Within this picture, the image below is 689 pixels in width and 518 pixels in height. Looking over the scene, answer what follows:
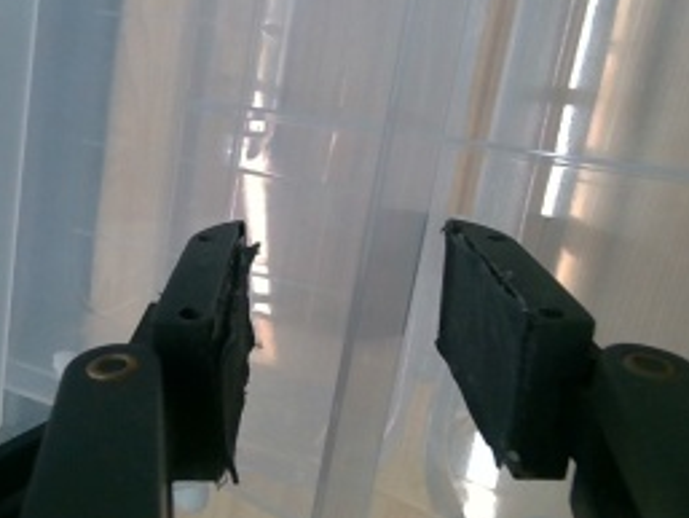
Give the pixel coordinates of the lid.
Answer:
(363, 358)

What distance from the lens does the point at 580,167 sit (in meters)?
0.252

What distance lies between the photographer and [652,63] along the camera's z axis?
0.775ft

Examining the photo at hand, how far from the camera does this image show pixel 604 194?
0.249 meters

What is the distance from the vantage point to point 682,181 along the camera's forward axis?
23.7cm

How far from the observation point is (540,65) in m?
0.254

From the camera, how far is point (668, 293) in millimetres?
243

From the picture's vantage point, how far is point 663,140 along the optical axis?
23.8 cm
